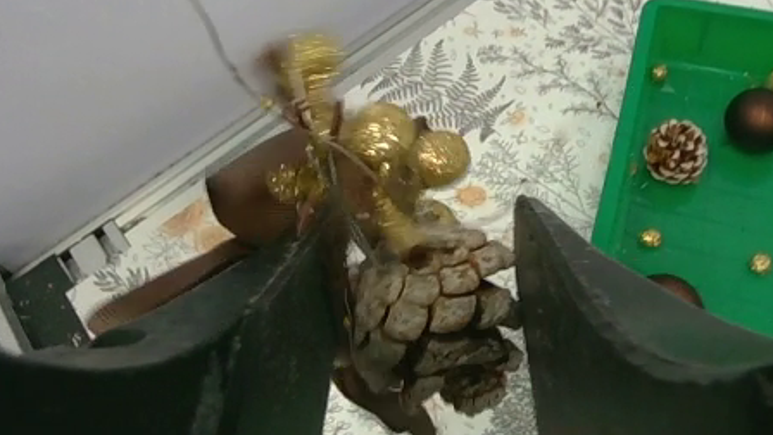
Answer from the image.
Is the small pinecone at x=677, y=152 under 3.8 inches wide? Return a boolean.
True
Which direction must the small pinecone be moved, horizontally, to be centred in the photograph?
Left
